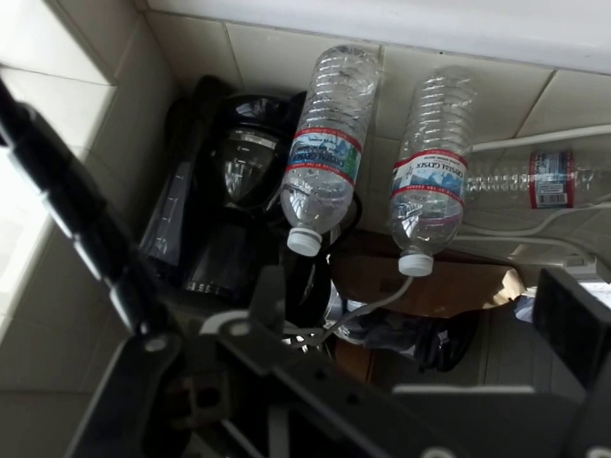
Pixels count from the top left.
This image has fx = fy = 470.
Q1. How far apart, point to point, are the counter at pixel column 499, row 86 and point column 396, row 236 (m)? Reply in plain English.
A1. Straight line: 0.173 meters.

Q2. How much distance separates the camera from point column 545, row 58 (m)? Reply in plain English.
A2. 0.390 meters.

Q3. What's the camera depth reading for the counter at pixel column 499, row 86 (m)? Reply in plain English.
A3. Its depth is about 0.430 meters.

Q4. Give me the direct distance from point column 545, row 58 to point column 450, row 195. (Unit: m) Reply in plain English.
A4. ~0.143 meters

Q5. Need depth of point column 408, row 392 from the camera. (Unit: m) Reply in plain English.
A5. It's about 0.096 meters away.

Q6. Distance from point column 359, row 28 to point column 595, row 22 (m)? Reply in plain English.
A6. Straight line: 0.190 meters.

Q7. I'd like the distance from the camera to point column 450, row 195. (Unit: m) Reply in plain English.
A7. It's about 0.384 meters away.

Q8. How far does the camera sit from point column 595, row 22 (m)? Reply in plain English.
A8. It's roughly 0.371 meters from the lens.

